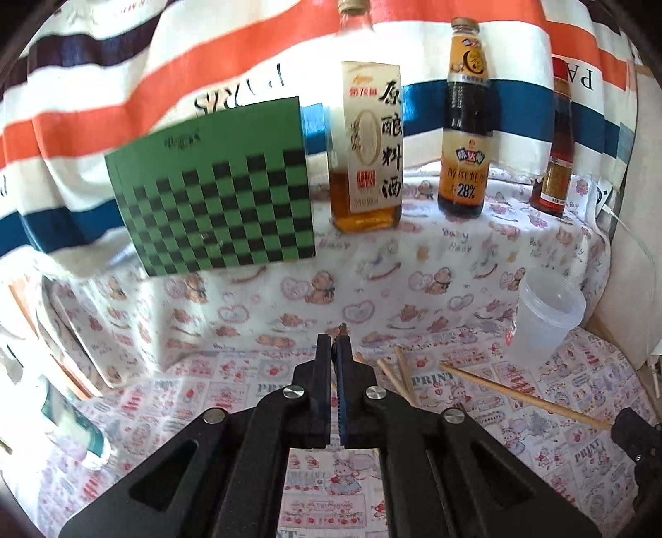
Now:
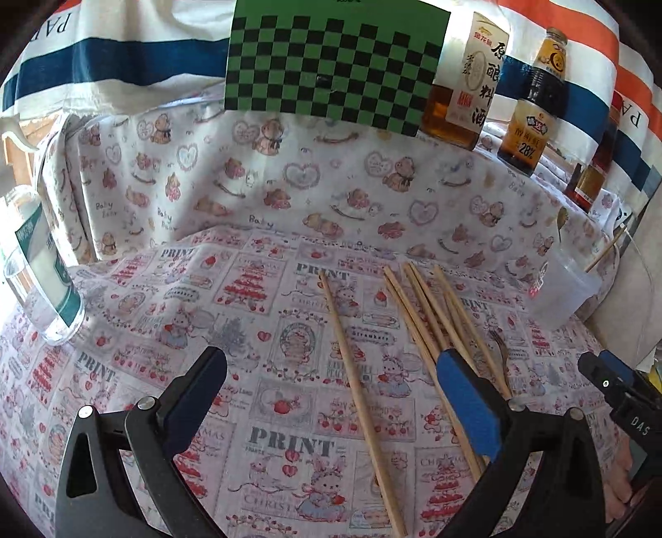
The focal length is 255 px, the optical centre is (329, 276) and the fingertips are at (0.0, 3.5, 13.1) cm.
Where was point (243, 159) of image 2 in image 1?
[184, 309]
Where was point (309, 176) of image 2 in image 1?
[239, 313]
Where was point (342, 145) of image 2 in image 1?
[255, 282]
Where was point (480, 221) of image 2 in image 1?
[427, 294]
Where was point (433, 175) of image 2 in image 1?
[355, 277]
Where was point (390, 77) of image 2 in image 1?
[263, 209]
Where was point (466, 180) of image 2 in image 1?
[395, 265]
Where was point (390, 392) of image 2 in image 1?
[341, 491]
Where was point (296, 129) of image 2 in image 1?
[212, 278]
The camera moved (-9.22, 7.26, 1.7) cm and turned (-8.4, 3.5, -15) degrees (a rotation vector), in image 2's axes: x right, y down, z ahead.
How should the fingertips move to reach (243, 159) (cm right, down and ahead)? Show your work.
In image 1: (184, 309)
Lens distortion: too large to triangulate
Depth ≈ 22.8 cm
Right of the camera ≈ -8.8 cm
Down from the camera ≈ -11.8 cm
From the fingertips = (right, down, depth) − fingertips = (-8.8, -11.8, 22.8) − (0.0, 3.5, 13.1) = (-8.8, -15.3, 9.7) cm
Is that point where the fingertips would close? no
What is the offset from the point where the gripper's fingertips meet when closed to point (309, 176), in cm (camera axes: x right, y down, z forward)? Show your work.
In image 1: (239, 313)
Lens distortion: small
Corrected for the turn = (239, 313) rotated by (8.4, -3.5, 15) degrees = (220, 249)
Shift in x = 220 − 309 = -89 px
Pixels from centre = 220 − 329 = -109 px
Depth = (focal length × move right − pixels from centre × move ahead) ÷ shift = (255 × (-9.22) − (-109) × 1.7) ÷ (-89) = (-2351.1 − (-185.3)) ÷ (-89) = -2165.8 ÷ (-89) = 24.3 cm
Right of the camera ≈ -2.1 cm
Down from the camera ≈ -10.2 cm
From the fingertips = (right, down, depth) − fingertips = (-2.1, -10.2, 24.3) − (0.0, 3.5, 13.1) = (-2.1, -13.7, 11.2) cm
Is that point where the fingertips would close? no
